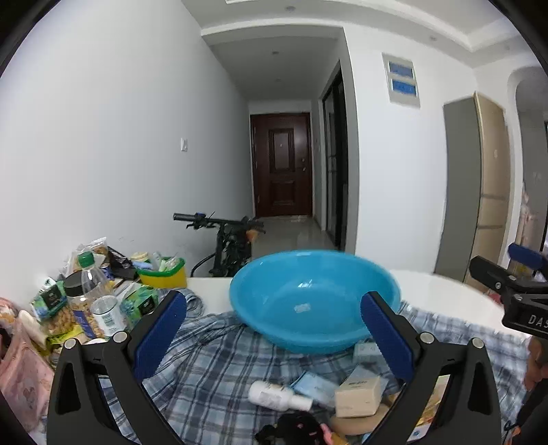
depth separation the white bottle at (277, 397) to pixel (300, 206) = 4.13 meters
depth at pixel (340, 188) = 2.52 meters
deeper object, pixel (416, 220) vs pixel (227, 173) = pixel (227, 173)
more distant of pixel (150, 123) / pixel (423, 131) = pixel (423, 131)
